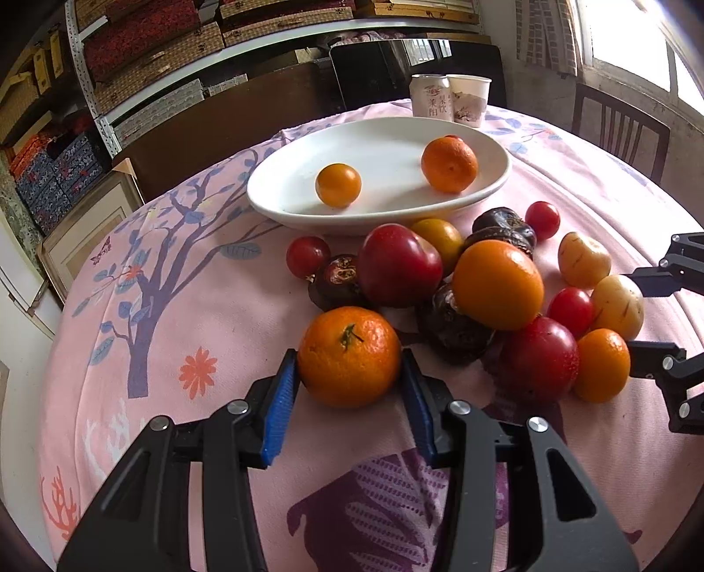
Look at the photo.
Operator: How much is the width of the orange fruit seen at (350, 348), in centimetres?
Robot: 4.2 centimetres
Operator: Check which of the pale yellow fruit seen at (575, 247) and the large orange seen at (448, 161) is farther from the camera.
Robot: The large orange
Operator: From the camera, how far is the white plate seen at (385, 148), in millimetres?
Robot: 303 millimetres
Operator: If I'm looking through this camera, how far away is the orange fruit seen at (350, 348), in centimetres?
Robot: 10.1 centimetres
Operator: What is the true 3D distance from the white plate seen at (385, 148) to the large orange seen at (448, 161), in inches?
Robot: 5.8 inches
